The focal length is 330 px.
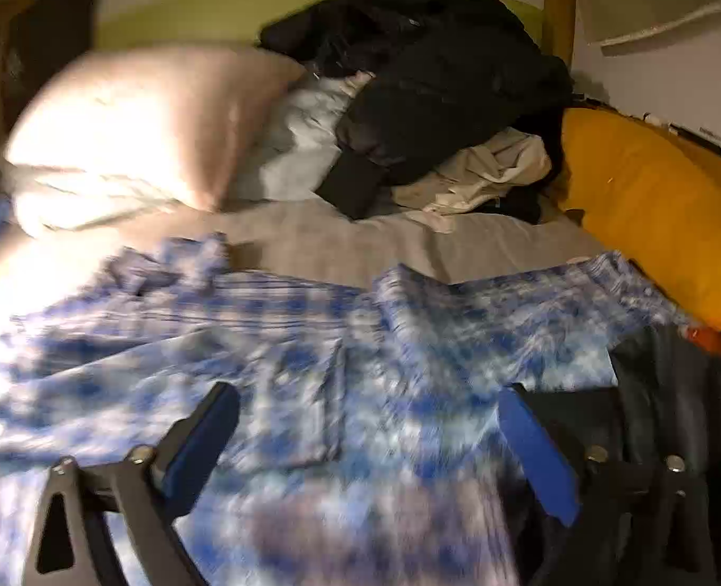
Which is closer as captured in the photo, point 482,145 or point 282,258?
point 282,258

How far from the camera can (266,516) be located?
5.64 inches

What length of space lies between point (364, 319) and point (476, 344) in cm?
10.4

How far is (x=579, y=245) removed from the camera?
454mm

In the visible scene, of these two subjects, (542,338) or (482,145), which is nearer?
(542,338)

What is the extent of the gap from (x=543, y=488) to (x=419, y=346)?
0.168 meters

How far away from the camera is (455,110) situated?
0.467m

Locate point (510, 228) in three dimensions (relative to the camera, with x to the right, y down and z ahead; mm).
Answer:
(244, -106, 485)

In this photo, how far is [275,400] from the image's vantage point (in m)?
0.226

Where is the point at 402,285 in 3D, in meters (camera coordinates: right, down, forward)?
(0.037, -0.007, 0.285)

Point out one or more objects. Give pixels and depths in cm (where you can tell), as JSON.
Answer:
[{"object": "orange cushion", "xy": [652, 211]}, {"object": "cream garment", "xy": [483, 175], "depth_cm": 52.3}]

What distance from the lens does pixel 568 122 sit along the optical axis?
52.8cm

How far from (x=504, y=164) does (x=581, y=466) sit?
591 millimetres

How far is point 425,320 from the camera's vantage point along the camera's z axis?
0.881 feet

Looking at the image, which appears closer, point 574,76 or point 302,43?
point 302,43

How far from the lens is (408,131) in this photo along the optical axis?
0.455m

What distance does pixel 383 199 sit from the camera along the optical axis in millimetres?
517

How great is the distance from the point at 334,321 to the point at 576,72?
3.536ft
